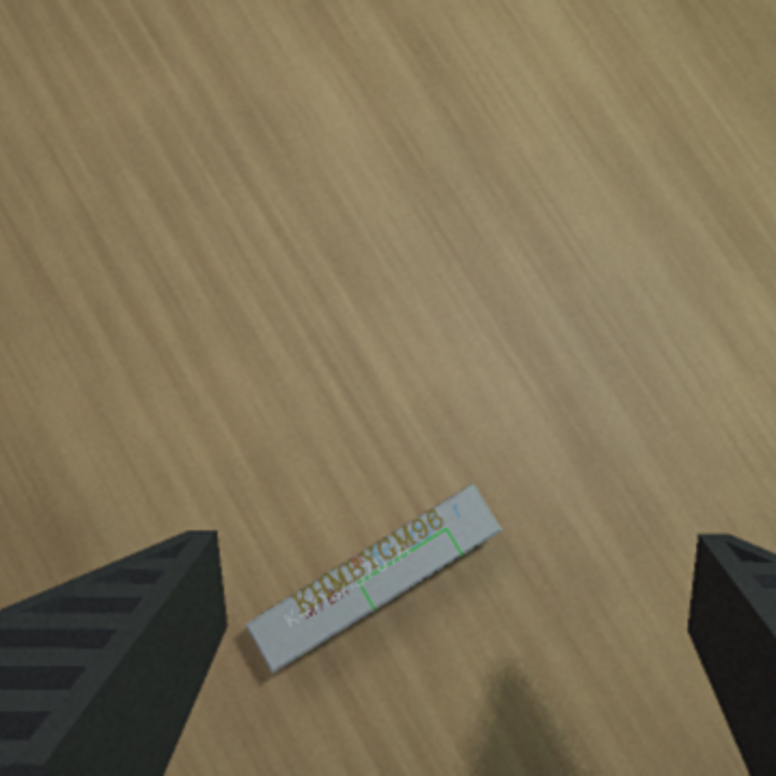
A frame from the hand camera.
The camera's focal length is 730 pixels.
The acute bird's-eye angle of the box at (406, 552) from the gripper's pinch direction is 32°.
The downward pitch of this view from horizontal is 81°.
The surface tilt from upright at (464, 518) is 90°.
